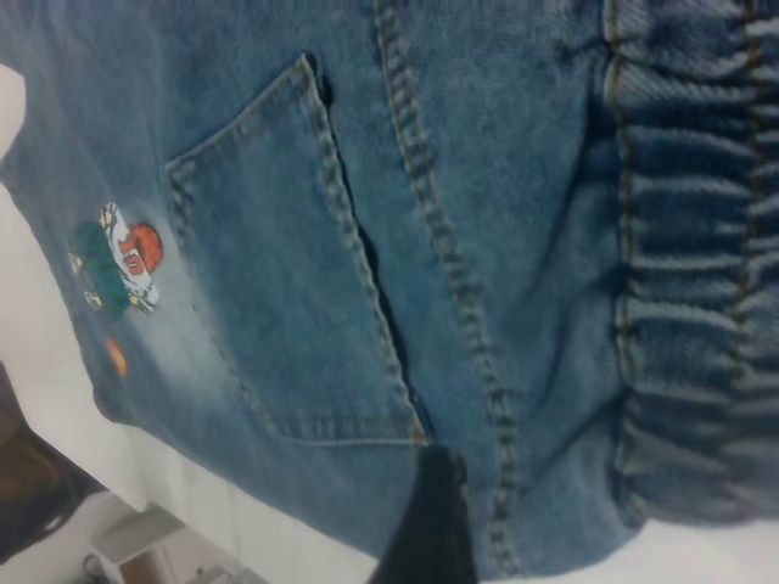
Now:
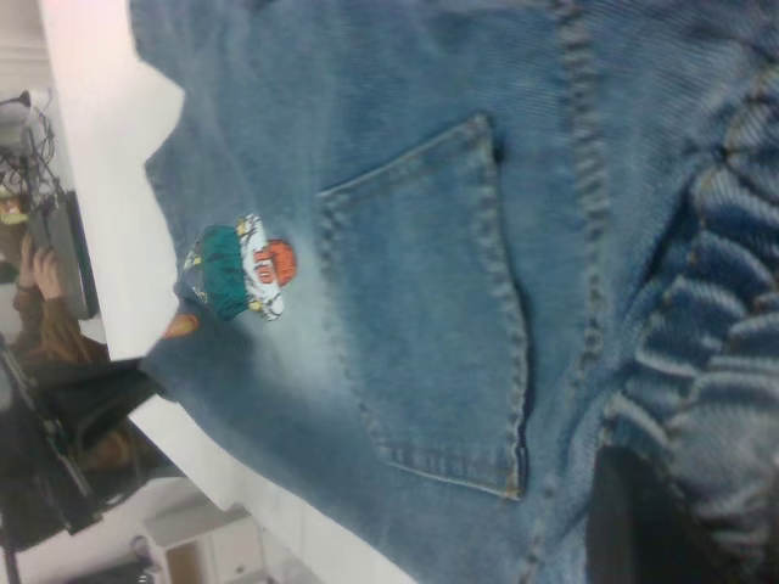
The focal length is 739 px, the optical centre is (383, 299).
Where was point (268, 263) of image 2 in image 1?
[134, 252]
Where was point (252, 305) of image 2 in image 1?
[132, 300]
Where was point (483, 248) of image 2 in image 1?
[330, 198]
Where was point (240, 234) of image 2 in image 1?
[104, 226]
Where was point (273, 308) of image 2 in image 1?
[149, 299]
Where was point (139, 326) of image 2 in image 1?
[29, 337]
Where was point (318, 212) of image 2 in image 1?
[167, 186]
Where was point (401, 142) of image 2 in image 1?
[235, 98]
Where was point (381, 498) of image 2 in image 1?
[276, 474]
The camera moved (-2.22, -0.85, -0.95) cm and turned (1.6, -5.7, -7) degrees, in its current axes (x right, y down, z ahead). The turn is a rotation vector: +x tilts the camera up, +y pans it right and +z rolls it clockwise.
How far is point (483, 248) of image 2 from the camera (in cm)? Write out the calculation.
Same point in image 1: (330, 198)
Lens distortion: small
Corrected for the turn = (330, 198) rotated by (-1.6, 5.7, 7) degrees = (415, 218)
Shift in x = 415 - 483 = -68 px
Pixels from centre = 415 - 383 = 32 px
Depth = (focal length * move right - pixels from centre * move ahead) / shift = (739 * (-2.22) - 32 * (-0.95)) / (-68) = (-1640.58 - (-30.4)) / (-68) = -1610.18 / (-68) = 23.7 cm
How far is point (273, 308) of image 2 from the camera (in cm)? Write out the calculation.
Same point in image 1: (149, 299)
Lens distortion: small
Corrected for the turn = (149, 299) rotated by (-1.6, 5.7, 7) degrees = (228, 296)
Shift in x = 228 - 273 = -45 px
Pixels from centre = 228 - 383 = -155 px
Depth = (focal length * move right - pixels from centre * move ahead) / shift = (739 * (-2.22) - (-155) * (-0.95)) / (-45) = (-1640.58 - 147.25) / (-45) = -1787.83 / (-45) = 39.7 cm
